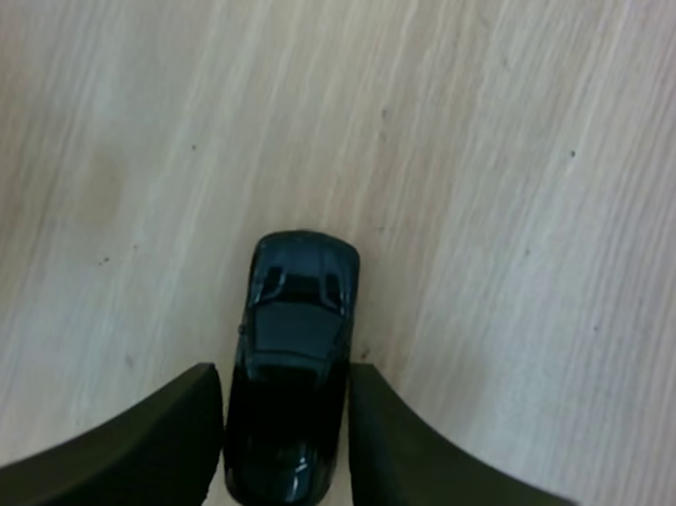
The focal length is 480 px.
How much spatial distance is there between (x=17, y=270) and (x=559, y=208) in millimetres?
150

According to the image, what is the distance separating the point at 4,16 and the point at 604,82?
16.7 cm

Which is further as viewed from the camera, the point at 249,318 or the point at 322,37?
the point at 322,37

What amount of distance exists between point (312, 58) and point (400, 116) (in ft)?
0.095

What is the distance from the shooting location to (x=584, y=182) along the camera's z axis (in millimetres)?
127

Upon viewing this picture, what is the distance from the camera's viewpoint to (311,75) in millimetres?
129

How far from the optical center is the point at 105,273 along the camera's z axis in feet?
0.428

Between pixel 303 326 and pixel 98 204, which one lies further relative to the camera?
pixel 98 204

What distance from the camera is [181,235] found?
0.130 metres

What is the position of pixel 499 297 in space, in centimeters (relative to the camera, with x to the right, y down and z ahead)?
(4.4, 1.2, 12.8)

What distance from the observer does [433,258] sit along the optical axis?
128mm

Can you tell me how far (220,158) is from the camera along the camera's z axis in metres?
0.130

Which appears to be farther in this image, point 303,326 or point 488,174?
point 488,174

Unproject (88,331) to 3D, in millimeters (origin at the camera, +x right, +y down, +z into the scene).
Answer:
(-69, 22, 130)

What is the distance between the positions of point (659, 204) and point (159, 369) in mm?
143

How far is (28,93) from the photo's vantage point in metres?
0.131

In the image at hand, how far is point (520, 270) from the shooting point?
12.8cm

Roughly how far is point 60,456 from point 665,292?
0.143 meters

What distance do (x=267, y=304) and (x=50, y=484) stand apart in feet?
0.185

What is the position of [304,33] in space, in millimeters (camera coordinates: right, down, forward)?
(-9, -60, 129)

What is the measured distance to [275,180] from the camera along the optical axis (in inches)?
5.09
